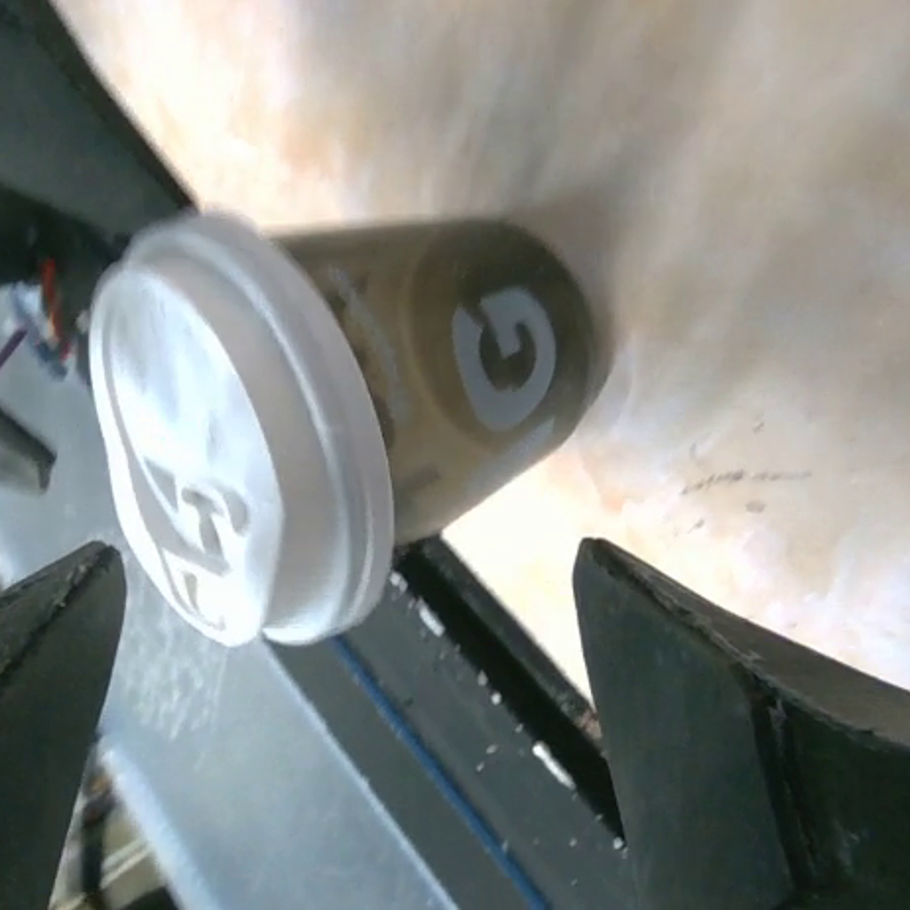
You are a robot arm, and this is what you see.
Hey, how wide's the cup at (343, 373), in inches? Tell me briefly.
Probably around 4.4 inches.

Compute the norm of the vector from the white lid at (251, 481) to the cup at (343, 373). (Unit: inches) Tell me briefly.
Roughly 1.0 inches in a straight line.

